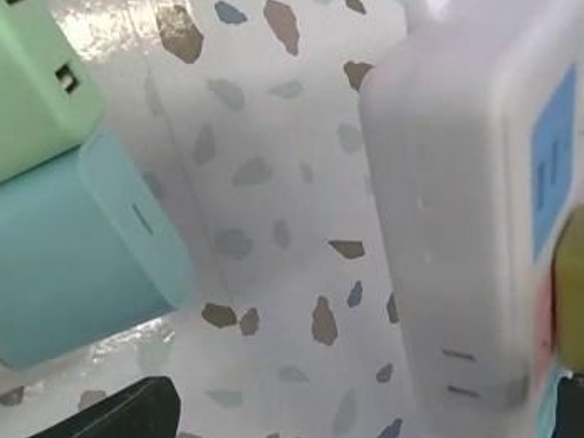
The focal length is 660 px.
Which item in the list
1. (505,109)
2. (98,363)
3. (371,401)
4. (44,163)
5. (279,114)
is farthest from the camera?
(371,401)

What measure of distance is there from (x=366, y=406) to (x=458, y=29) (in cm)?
19.7

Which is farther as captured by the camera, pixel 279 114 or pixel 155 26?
pixel 279 114

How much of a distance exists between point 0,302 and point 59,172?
3.4 cm

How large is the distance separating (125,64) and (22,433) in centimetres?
12.0

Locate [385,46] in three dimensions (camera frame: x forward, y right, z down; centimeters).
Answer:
(27.8, 3.9, -7.2)

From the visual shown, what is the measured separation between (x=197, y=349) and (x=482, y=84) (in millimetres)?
163

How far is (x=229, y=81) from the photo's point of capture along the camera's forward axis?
0.243 metres

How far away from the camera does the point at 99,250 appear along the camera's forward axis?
0.145 meters

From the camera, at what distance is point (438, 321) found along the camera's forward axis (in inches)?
5.26

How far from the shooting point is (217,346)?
243 millimetres

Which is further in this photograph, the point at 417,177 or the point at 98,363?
the point at 98,363

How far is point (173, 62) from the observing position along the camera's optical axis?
0.232 m

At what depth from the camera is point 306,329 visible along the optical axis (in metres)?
0.262

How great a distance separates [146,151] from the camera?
22.8 centimetres

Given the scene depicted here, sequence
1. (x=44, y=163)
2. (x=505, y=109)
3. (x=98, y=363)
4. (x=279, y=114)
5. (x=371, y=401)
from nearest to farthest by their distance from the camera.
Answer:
(x=505, y=109)
(x=44, y=163)
(x=98, y=363)
(x=279, y=114)
(x=371, y=401)

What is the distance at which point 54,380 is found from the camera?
215 millimetres

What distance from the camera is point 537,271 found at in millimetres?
132

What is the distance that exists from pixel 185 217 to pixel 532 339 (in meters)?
0.136

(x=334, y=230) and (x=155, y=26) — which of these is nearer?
(x=155, y=26)

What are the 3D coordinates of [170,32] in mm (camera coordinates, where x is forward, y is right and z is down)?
(232, -39, -61)

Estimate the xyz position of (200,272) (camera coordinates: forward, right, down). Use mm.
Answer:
(239, -32, 19)

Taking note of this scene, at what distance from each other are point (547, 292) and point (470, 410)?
0.033 metres
